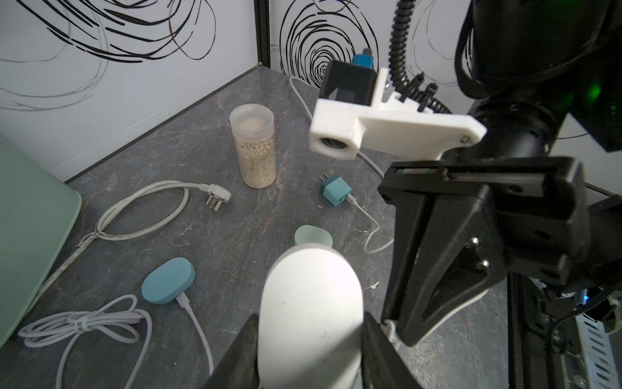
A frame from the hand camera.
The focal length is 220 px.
Q1. What is the depth value of the spot at pixel (276, 83)?
A: 302 millimetres
B: 619 millimetres
C: 2601 millimetres
D: 1268 millimetres
A1. B

Q2. Tell me the distance from the viewpoint to the spot at pixel (195, 277).
A: 1035 millimetres
B: 1904 millimetres
C: 562 millimetres
D: 306 millimetres
A2. D

Q3. How far into the scene is the spot at pixel (412, 243), counting from the camera?
A: 66 millimetres
B: 34 millimetres
C: 130 millimetres
D: 17 millimetres
A3. C

Q4. How far away from the viewer does the spot at pixel (564, 94) sit?
A: 273 millimetres
B: 133 millimetres
A4. B

Q5. Along the viewing direction, how far away is the spot at pixel (349, 328)?
A: 47 millimetres
B: 27 millimetres
C: 16 millimetres
D: 81 millimetres
A5. D

